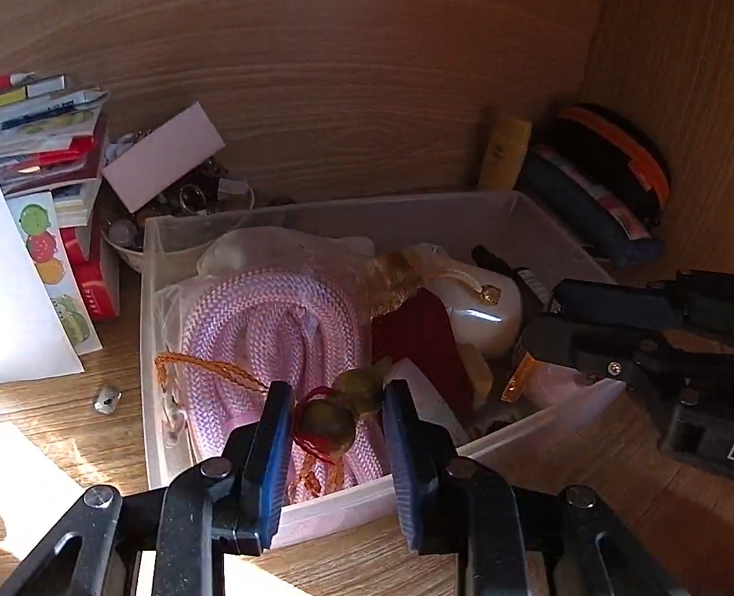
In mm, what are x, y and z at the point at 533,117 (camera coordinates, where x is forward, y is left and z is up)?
(405, -199, 210)

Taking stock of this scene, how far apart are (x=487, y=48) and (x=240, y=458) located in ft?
1.295

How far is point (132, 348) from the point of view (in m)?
0.213

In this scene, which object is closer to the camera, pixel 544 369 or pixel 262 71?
pixel 544 369

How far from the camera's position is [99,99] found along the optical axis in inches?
6.08

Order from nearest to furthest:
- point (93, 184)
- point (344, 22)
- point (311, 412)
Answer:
point (311, 412) → point (93, 184) → point (344, 22)

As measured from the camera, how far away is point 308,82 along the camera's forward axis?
0.906 feet

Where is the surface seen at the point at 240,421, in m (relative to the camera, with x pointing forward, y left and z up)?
(0.132, 0.045, -0.044)

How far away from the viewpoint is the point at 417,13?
0.269 m

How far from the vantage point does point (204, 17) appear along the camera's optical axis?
204mm

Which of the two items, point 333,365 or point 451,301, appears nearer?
point 333,365

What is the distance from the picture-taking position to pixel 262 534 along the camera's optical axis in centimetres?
6.3

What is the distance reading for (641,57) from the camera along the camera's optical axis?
311 millimetres

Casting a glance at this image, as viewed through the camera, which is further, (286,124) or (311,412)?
(286,124)

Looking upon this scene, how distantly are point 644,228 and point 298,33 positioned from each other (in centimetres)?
36.9

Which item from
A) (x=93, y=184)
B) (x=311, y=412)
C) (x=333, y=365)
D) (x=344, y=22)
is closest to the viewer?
(x=311, y=412)

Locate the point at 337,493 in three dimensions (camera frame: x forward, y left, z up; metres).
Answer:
(0.107, 0.008, -0.058)

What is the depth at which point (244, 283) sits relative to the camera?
12.9cm

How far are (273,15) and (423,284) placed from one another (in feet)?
0.720

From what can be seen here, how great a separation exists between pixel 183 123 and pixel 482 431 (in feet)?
0.776

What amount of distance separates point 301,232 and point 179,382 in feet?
0.372

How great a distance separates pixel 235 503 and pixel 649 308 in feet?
0.525

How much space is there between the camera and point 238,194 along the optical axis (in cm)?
24.4
